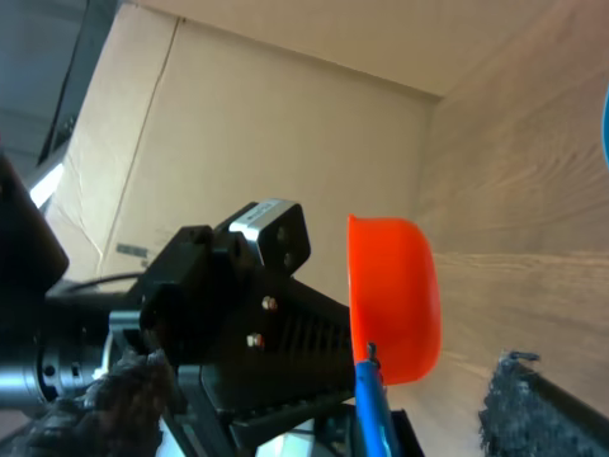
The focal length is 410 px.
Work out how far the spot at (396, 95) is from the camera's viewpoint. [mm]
Close to 1014 mm.
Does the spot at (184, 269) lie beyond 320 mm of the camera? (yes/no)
No
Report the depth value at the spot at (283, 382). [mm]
Estimated at 159 mm.
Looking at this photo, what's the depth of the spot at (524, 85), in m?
Estimated at 0.605 m.
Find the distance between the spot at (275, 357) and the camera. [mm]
Its depth is about 159 mm.
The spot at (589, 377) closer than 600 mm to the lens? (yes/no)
Yes
